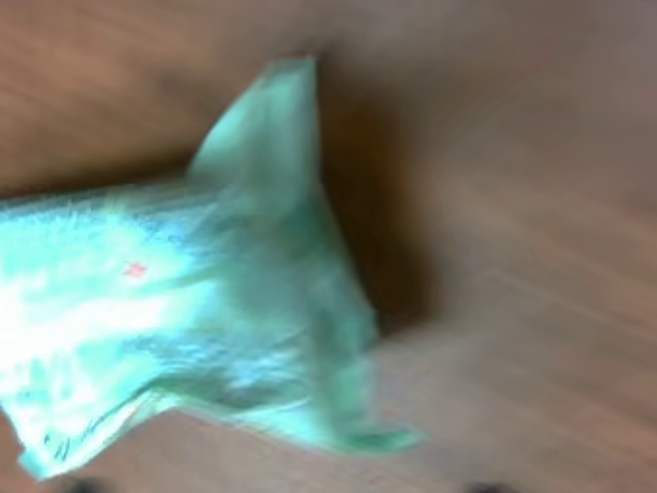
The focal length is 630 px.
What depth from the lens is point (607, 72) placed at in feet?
0.371

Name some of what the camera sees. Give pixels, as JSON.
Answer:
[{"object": "mint-green packet", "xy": [153, 323]}]

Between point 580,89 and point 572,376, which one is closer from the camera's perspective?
point 580,89

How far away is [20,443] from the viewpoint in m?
0.205

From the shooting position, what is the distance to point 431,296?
141 mm

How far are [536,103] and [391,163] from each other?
0.029 m

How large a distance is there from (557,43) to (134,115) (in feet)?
0.288

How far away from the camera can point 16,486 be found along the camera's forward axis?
21.6 cm

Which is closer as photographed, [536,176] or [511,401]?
[536,176]

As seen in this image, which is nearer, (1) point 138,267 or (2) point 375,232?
(1) point 138,267

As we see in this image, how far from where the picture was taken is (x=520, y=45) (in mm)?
115

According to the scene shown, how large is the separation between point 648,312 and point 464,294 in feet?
0.120

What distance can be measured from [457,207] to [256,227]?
1.73 inches

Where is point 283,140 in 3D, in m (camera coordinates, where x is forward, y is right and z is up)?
(0.115, -0.008, 0.019)

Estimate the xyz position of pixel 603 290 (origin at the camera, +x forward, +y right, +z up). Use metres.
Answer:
(0.130, 0.056, -0.009)

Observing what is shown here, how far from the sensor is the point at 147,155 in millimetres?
143

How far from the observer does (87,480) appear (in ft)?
0.670

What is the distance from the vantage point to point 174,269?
0.372 feet
